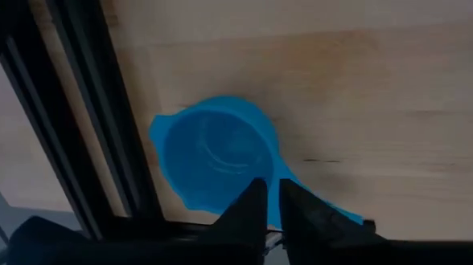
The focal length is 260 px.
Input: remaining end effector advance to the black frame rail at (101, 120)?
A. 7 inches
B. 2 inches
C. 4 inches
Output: C.
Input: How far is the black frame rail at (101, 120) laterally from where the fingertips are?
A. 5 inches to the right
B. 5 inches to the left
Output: B.
